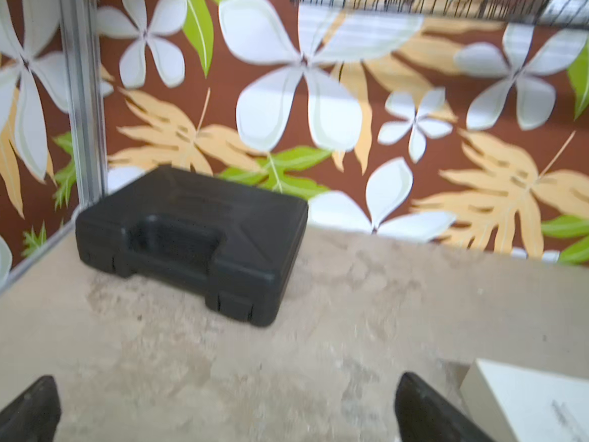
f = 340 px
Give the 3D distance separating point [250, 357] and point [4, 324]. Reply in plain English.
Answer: Point [4, 324] lies at a distance from point [250, 357] of about 8.8 in.
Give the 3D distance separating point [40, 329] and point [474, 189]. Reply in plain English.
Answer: Point [474, 189] lies at a distance from point [40, 329] of about 23.0 in.
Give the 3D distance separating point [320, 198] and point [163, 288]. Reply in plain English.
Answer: Point [163, 288] lies at a distance from point [320, 198] of about 11.7 in.
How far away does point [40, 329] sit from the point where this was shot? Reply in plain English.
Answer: The depth of point [40, 329] is 10.8 in.
